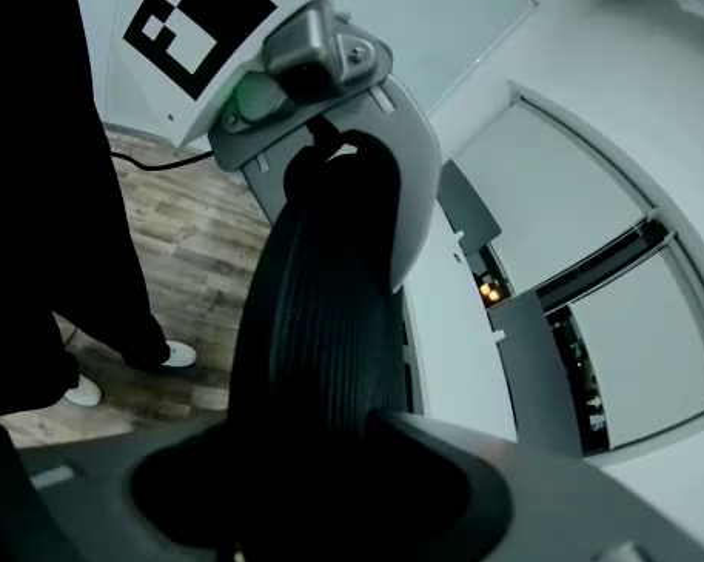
1. Of the point at 199,213 and the point at 486,147, which lies nearer to the camera?
[A] the point at 486,147
[B] the point at 199,213
B
2. Depth reading at the point at 467,128?
[A] 1.7 m
[B] 2.9 m
A
3. Find the depth of the point at 459,356.
[A] 1.6 m
[B] 3.2 m
[C] 0.8 m
C
4. Depth estimate for the point at 188,179, please.
[A] 2.8 m
[B] 1.3 m
B
5. The point at 228,165 is how far from the camera?
[A] 0.1 m
[B] 0.2 m
A
